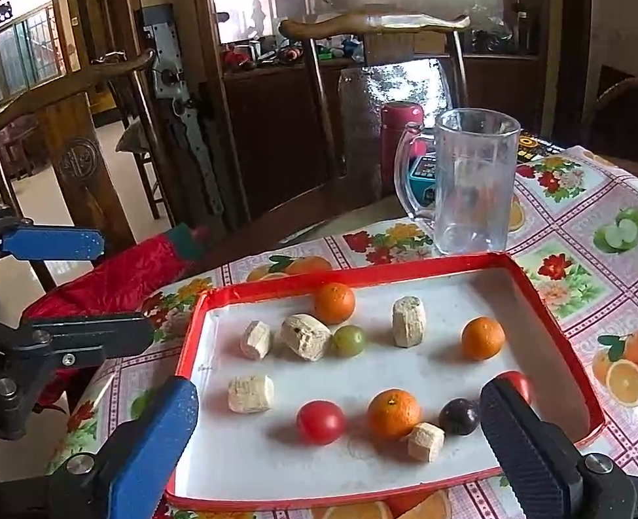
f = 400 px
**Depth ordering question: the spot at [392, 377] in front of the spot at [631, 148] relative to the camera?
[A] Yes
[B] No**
A

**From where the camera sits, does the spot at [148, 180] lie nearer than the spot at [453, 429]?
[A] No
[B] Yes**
A

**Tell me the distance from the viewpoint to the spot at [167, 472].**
0.3 ft

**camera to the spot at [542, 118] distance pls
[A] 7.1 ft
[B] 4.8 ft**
B

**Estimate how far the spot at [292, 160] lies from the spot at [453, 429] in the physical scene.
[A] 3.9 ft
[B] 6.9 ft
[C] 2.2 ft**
A

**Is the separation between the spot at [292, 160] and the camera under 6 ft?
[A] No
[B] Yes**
B

